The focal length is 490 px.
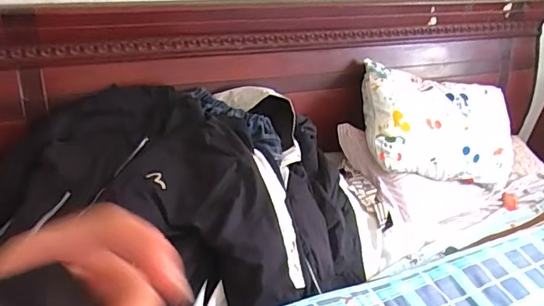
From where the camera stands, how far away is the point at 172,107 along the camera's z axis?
1.330 meters

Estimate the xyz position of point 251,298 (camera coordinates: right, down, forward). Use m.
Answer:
(-0.044, 0.314, 1.064)

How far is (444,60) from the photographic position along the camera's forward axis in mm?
1972

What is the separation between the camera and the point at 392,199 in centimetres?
151.2

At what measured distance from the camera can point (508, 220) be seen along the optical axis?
1.704m

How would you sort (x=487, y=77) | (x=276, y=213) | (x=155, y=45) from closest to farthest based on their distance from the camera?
(x=276, y=213)
(x=155, y=45)
(x=487, y=77)

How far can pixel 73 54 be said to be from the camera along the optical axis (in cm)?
129.9

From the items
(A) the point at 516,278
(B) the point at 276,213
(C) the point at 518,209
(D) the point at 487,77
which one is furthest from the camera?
(D) the point at 487,77

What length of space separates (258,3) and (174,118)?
1.419ft

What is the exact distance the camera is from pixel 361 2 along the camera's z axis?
1630 mm

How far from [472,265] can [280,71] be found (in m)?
0.824

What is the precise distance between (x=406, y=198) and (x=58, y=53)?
108.4cm

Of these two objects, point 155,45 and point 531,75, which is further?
point 531,75

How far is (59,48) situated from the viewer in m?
1.265

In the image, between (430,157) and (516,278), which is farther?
(430,157)

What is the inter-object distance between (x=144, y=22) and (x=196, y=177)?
462 mm

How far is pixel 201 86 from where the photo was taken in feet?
4.741

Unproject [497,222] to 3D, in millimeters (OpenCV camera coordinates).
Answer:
(772, 240, 1686)

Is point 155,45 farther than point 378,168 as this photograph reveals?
No

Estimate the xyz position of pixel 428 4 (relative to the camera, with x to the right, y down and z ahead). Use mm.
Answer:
(562, -532, 1768)

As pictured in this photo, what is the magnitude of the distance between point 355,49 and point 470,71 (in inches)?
23.02

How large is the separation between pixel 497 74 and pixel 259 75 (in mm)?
1119

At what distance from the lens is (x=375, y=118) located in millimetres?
1552
